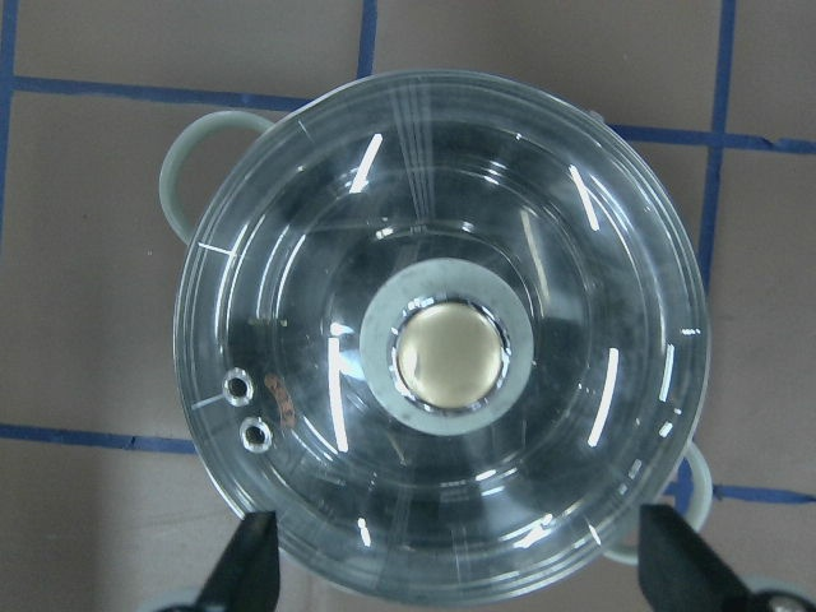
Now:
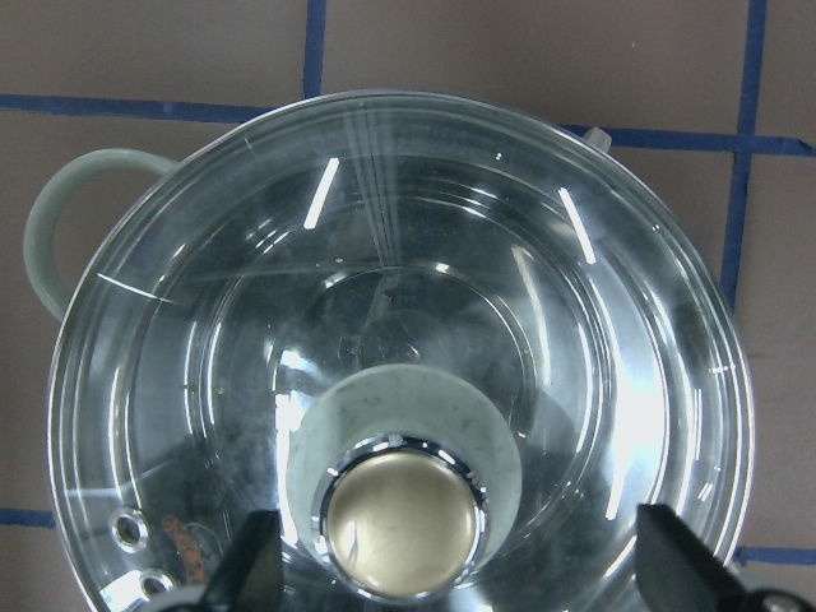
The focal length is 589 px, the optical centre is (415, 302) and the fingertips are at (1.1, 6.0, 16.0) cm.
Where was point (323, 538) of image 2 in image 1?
[393, 367]
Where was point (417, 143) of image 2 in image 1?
[453, 112]
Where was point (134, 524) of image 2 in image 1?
[243, 383]
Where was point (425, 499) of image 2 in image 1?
[465, 334]
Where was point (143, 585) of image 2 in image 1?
[246, 432]
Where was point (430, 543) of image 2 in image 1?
[469, 367]
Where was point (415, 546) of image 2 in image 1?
[458, 368]
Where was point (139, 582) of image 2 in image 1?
[243, 429]
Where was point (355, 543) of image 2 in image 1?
[416, 366]
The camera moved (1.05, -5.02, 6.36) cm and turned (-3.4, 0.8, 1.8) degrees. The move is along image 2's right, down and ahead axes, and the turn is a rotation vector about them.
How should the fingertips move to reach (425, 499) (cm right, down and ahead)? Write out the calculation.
In image 1: (465, 334)
Lens distortion: small
With the camera's turn undone = (465, 334) rotated by (3.4, -0.8, -1.8) degrees = (457, 298)
Shift in y = 298 - 499 = -201 px
Pixels from centre = 298 - 302 = -4 px
Depth = (focal length * move down - pixels from centre * move ahead) / shift = (589 * (-5.02) - (-4) * 6.36) / (-201) = (-2956.78 - (-25.44)) / (-201) = -2931.34 / (-201) = 14.6 cm
Right of the camera = (x - centre x) * depth / focal length = (425 - 415) * 14.6 / 589 = 0.2 cm
Down from the camera = (y - centre y) * depth / focal length = (499 - 302) * 14.6 / 589 = 4.9 cm
Offset = (right, down, depth) - fingertips = (0.2, 4.9, 14.6) - (1.1, 6.0, 16.0) = (-0.9, -1.1, -1.4) cm
Would closing now pinch that exact spot? maybe
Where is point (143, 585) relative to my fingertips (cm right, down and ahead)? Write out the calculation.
In image 1: (246, 432)
Lens distortion: small
With the camera's turn undone = (246, 432) rotated by (3.4, -0.8, -1.8) degrees = (243, 402)
Shift in y = 402 - 585 = -183 px
Pixels from centre = 402 - 302 = 100 px
Depth = (focal length * move down - pixels from centre * move ahead) / shift = (589 * (-5.02) - 100 * 6.36) / (-183) = (-2956.78 - 636) / (-183) = -3592.78 / (-183) = 19.6 cm
Right of the camera = (x - centre x) * depth / focal length = (143 - 415) * 19.6 / 589 = -9.1 cm
Down from the camera = (y - centre y) * depth / focal length = (585 - 302) * 19.6 / 589 = 9.4 cm
Offset = (right, down, depth) - fingertips = (-9.1, 9.4, 19.6) - (1.1, 6.0, 16.0) = (-10.2, 3.4, 3.6) cm
Would closing now pinch that exact spot? no
